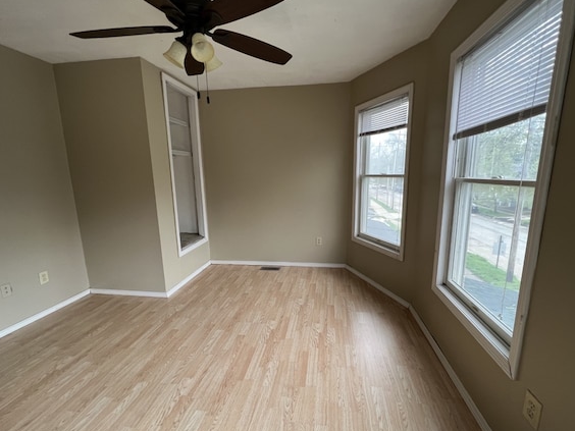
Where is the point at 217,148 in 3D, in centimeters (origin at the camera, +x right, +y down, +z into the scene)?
(-98, -95, 364)

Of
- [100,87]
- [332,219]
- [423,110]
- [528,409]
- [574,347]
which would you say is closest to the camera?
[574,347]

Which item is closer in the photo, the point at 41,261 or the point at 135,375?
the point at 135,375

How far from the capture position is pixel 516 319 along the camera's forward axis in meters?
1.09

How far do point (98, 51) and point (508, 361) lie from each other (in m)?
3.73

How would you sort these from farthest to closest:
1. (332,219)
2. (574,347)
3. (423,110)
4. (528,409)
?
(332,219), (423,110), (528,409), (574,347)

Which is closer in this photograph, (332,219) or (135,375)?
(135,375)

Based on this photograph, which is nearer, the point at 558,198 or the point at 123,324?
the point at 558,198

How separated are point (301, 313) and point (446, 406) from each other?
1.33 meters

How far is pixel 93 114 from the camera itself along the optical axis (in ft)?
8.78

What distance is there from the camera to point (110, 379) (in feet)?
5.61

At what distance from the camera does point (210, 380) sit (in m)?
1.67

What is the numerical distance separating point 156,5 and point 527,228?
82.0 inches

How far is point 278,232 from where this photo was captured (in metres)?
3.73

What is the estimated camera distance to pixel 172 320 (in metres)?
2.42

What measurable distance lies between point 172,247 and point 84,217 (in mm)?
983

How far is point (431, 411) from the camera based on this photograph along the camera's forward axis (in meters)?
1.38

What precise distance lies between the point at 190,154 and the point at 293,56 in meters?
1.89

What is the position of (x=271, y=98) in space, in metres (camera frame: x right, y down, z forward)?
(-0.20, -1.57, 3.46)

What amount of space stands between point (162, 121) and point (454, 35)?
2744 mm

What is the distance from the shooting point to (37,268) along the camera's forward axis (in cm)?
251

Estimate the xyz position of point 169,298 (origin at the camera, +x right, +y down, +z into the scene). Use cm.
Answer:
(-134, 95, 289)

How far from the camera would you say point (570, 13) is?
2.89 feet
